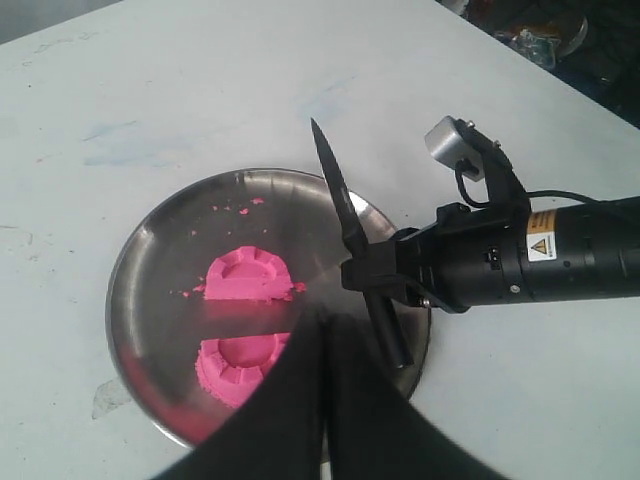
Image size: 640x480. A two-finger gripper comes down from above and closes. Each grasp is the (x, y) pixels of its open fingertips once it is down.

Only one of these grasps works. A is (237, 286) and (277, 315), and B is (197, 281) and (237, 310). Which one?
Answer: B

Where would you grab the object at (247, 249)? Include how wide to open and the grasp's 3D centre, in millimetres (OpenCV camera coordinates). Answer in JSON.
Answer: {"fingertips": [[196, 282], [297, 276]], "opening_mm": 83, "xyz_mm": [-58, 51, 408]}

